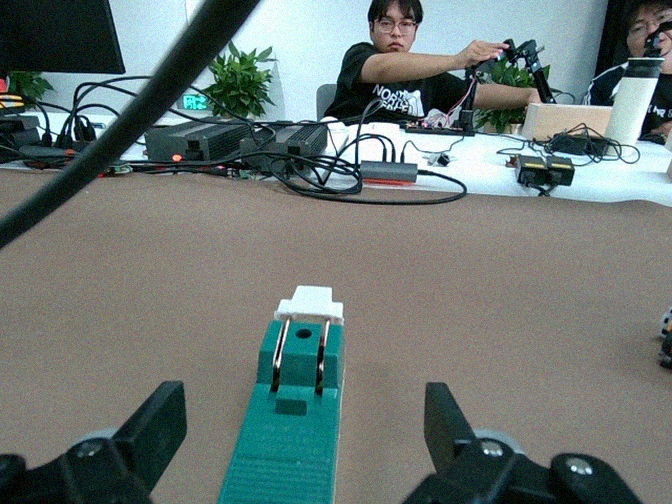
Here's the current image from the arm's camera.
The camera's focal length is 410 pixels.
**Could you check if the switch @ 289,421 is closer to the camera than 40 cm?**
Yes.

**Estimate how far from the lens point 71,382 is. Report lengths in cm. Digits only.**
24

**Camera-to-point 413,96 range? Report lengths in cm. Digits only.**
163

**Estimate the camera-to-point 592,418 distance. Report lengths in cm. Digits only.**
23

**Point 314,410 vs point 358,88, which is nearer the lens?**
point 314,410

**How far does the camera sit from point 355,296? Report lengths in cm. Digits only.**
34

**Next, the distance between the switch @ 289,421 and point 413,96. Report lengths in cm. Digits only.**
164

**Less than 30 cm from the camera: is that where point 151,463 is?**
Yes.

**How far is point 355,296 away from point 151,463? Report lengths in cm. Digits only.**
23

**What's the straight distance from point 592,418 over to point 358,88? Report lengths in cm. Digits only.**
150

